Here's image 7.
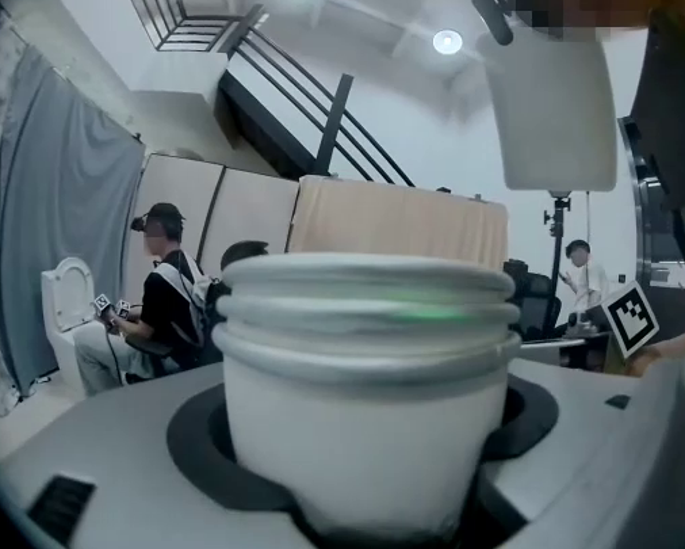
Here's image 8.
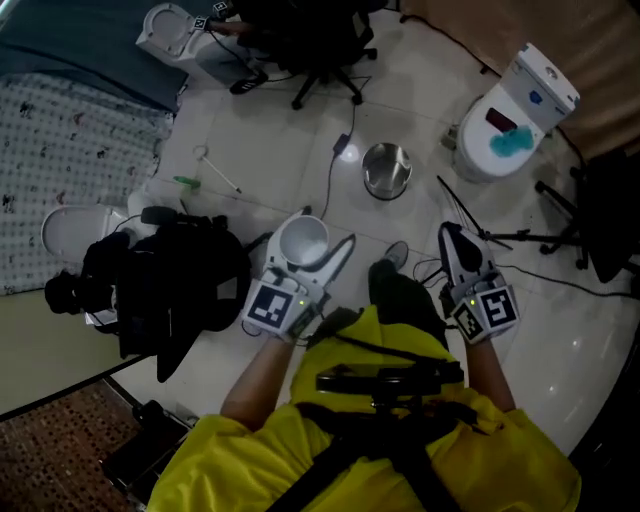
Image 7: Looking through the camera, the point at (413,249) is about 1.49 metres away.
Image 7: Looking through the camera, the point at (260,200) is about 1.72 metres away.
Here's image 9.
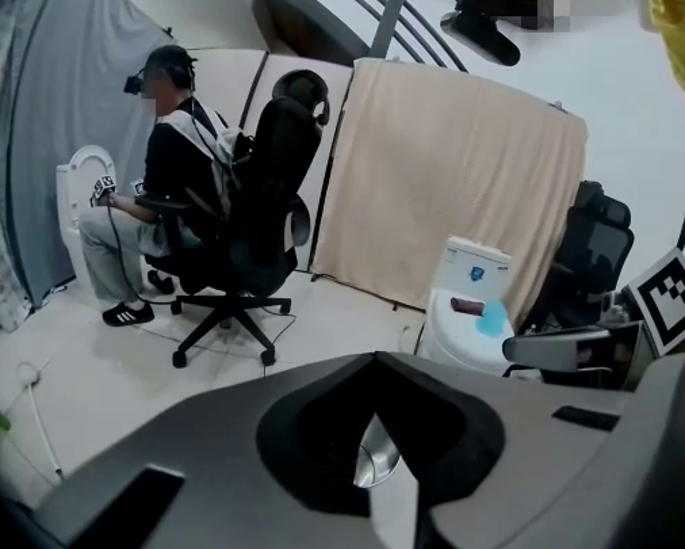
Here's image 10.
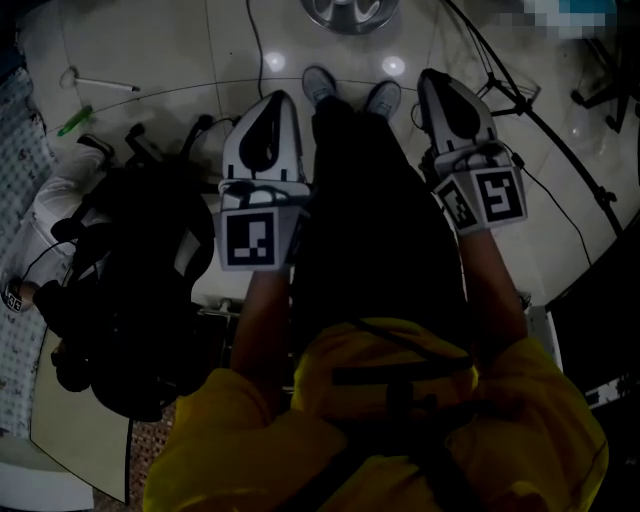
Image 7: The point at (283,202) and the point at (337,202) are 0.52 metres apart.
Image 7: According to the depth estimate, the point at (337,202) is 1.61 metres from the camera.
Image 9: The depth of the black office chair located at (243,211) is 0.58 metres.
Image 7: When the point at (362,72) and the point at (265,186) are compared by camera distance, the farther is the point at (362,72).
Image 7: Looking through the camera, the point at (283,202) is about 1.76 metres away.
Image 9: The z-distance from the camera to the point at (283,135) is 0.50 metres.
